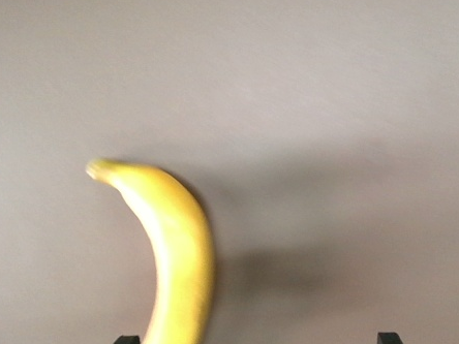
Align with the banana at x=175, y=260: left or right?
left

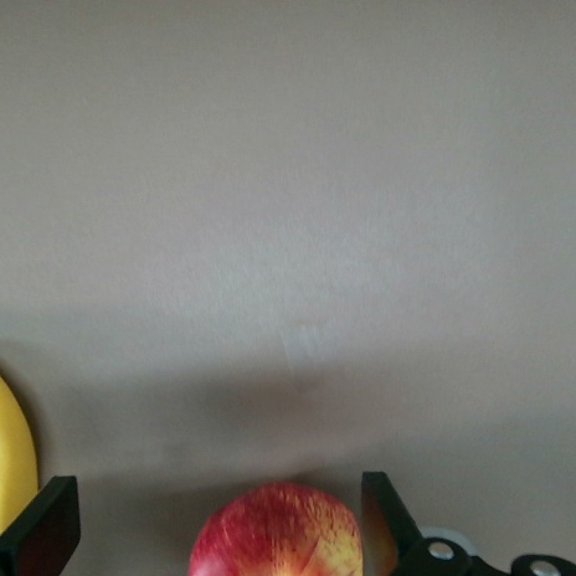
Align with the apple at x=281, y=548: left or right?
right

